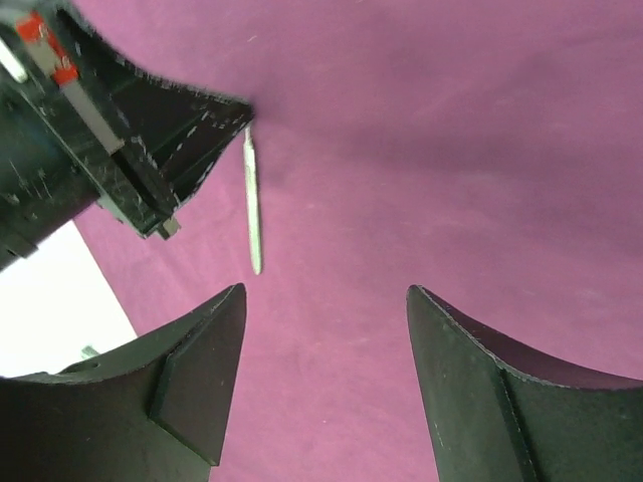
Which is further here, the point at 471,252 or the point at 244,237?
the point at 244,237

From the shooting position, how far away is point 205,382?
0.10 meters

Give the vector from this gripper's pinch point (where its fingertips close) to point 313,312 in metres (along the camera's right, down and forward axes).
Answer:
(-0.010, 0.029, 0.133)

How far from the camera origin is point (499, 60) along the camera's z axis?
155 millimetres

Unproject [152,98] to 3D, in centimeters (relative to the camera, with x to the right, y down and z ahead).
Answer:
(-8.0, -6.7, 17.6)

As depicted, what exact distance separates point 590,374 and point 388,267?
0.16 meters

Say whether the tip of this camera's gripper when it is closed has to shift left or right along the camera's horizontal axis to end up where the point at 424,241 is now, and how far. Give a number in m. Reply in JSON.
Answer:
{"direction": "right", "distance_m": 0.051}

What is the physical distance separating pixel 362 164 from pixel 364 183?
0.035 feet

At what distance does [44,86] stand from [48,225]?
53 millimetres

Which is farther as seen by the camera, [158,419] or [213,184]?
[213,184]

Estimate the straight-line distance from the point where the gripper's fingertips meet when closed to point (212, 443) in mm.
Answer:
63

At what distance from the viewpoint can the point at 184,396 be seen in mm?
87

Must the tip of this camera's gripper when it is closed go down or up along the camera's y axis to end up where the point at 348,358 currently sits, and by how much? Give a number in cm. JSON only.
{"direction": "down", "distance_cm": 6.1}

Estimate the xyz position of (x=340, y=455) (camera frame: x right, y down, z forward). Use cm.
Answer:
(0.9, 17.8, 33.5)

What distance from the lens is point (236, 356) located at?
5.26 inches

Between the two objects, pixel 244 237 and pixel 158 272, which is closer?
pixel 244 237

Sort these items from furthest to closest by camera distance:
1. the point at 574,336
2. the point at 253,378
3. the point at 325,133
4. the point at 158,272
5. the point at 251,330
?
the point at 158,272 → the point at 253,378 → the point at 251,330 → the point at 325,133 → the point at 574,336

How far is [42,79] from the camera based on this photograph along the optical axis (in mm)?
123

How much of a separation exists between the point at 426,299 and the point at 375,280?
114 mm

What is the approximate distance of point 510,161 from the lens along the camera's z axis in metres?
0.17

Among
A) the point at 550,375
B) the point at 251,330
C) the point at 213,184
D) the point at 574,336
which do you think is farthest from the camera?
the point at 251,330

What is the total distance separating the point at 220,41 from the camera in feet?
0.78

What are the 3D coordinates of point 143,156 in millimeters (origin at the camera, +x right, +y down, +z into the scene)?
(-78, -38, 163)

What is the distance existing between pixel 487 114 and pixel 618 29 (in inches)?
1.93

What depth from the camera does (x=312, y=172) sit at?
0.23m

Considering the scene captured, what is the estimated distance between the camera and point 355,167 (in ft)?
0.71
